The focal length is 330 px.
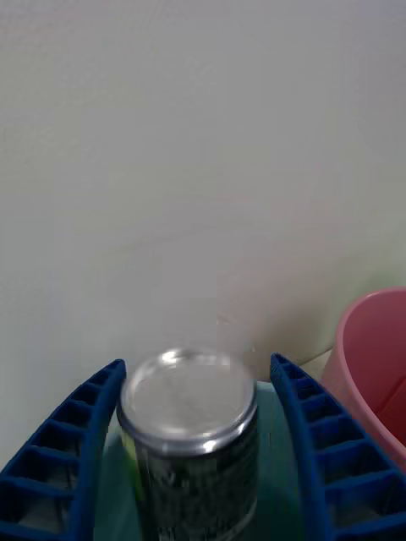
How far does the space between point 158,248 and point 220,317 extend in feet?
0.39

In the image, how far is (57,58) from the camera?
16.7 centimetres

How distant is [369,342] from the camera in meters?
0.30

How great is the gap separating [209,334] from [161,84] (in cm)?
23.5

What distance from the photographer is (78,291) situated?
0.24 m

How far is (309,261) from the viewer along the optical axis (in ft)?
1.18

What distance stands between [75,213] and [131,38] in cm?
10.4

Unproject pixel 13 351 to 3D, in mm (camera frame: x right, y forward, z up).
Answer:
(-137, 241, -58)

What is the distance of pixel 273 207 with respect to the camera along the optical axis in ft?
0.96

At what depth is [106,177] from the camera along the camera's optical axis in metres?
0.21

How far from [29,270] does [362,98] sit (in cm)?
29.1

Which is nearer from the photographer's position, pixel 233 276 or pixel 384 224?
pixel 233 276

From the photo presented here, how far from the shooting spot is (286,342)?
42.9cm

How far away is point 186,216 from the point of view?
0.25 metres

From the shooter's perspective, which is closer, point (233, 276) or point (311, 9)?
point (311, 9)

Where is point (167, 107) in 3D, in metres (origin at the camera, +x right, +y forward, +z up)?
(-0.021, 0.205, 0.102)

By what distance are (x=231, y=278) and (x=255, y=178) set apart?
0.315 ft

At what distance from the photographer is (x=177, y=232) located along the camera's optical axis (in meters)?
0.26

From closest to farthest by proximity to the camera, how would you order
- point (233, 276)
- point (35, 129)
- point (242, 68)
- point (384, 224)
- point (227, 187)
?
1. point (35, 129)
2. point (242, 68)
3. point (227, 187)
4. point (233, 276)
5. point (384, 224)

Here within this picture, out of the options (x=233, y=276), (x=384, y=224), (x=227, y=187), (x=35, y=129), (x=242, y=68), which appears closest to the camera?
(x=35, y=129)

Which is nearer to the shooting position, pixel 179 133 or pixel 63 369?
pixel 179 133

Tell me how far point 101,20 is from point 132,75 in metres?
0.03

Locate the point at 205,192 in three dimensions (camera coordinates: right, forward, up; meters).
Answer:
(0.003, 0.251, 0.061)
